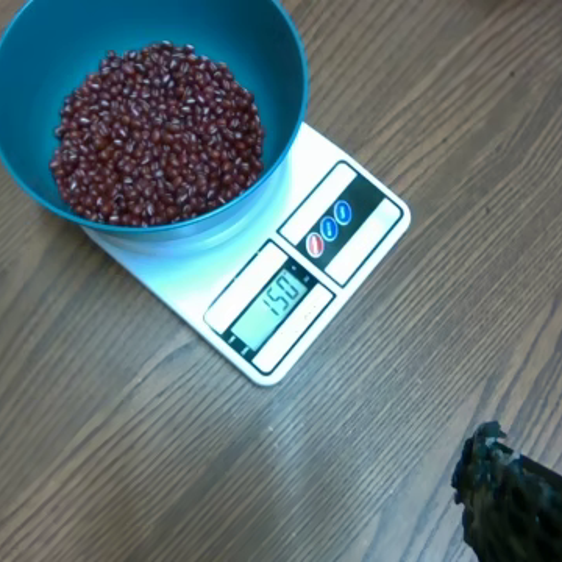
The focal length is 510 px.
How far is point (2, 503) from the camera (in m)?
0.306
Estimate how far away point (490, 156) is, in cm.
35.3
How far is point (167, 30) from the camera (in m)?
0.320
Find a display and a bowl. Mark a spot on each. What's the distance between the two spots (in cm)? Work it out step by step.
Display: pixel (283, 294), depth ≈ 31.5 cm
Bowl: pixel (61, 33), depth ≈ 29.7 cm
Offset in the image plane ≈ 20.3 cm
Depth offset = 31.5 - 29.7 = 1.8 cm
Distance = √(offset in the image plane² + depth offset²) = √(20.3² + 1.8²) = 20.4 cm
